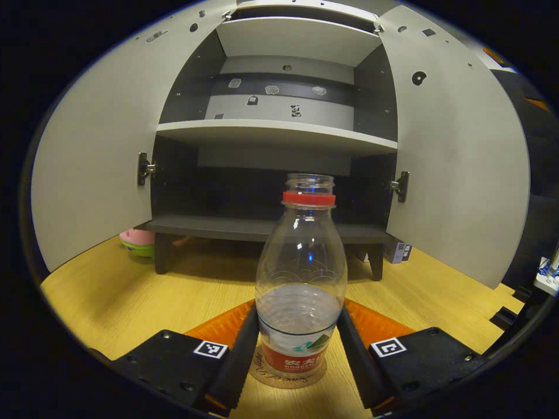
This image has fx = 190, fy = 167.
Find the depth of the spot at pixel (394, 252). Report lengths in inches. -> Depth: 16.5 inches.
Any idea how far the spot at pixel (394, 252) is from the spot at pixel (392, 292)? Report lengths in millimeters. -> 150 millimeters or so.
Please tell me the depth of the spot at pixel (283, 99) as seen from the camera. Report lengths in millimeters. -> I'd say 498 millimeters.
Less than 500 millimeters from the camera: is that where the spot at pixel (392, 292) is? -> Yes.
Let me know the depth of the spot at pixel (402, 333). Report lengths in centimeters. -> Its depth is about 6.6 centimeters.
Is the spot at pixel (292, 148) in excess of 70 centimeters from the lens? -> No.
